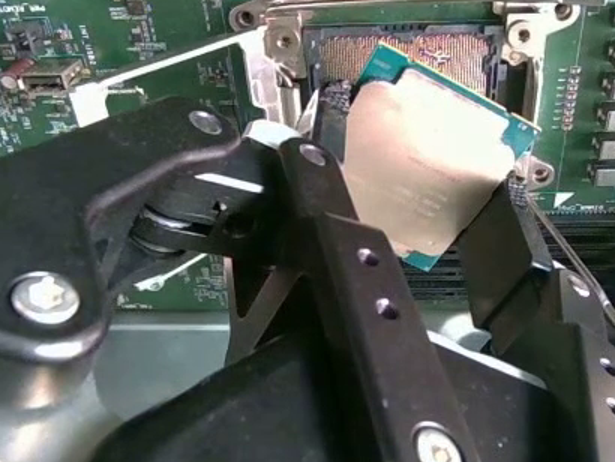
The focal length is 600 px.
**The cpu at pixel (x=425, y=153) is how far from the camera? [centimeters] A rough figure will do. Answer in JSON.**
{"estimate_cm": 14}

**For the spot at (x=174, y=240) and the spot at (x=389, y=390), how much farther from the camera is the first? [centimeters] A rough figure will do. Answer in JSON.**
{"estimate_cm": 4}

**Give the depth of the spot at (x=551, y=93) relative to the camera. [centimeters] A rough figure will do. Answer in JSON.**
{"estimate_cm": 18}

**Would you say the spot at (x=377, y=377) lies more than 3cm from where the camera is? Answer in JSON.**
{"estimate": true}

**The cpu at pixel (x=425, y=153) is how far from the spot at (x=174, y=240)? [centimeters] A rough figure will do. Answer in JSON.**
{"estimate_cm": 7}

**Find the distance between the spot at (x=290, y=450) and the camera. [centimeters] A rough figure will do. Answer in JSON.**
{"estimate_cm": 6}

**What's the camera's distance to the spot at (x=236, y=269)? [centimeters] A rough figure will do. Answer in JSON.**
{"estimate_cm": 11}

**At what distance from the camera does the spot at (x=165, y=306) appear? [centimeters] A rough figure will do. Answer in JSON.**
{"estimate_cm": 25}

